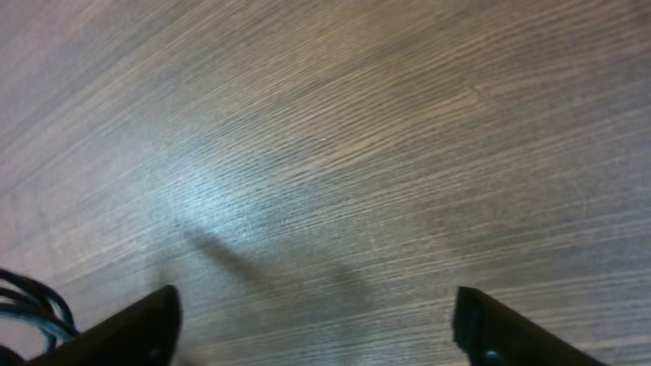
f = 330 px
> I want the one farther from the camera, the spot at (149, 17) or the spot at (439, 312).
The spot at (149, 17)
> Who's farther from the camera here, the spot at (76, 147) or the spot at (426, 67)?
The spot at (76, 147)
> Give the depth of the spot at (177, 223) relative to the camera. No need to be exact.
0.24 m
> I want to know how far the spot at (232, 177) is from the camera. No need to be exact.
0.22 m
> Can you tell how far the spot at (261, 145) is from the camera? No need to be exact.
0.22 m
> How far are the spot at (426, 67) and the spot at (232, 177) from each other? No need to be exact.
0.14 m
